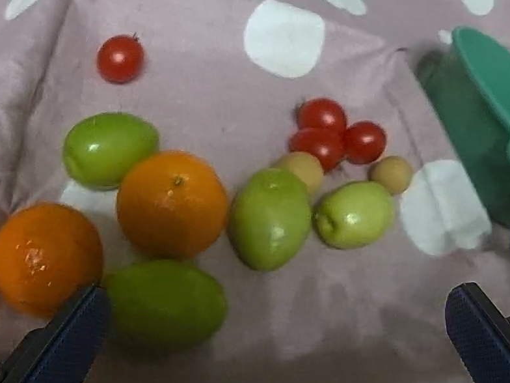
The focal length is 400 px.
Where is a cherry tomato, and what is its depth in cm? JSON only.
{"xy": [119, 60], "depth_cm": 20.6}
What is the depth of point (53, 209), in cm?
12.3
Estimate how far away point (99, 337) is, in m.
0.097
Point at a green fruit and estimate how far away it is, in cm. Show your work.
Pixel: (270, 219)
Edge pixels: (239, 257), (301, 180)
Apparent size = sqrt((301 - 239)^2 + (257 - 180)^2) = 99 px
Physical size ≈ 4.6 cm
Depth = focal length * physical size / apparent size = 400 * 4.6 / 99 = 18.6 cm
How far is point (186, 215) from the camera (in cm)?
14.8
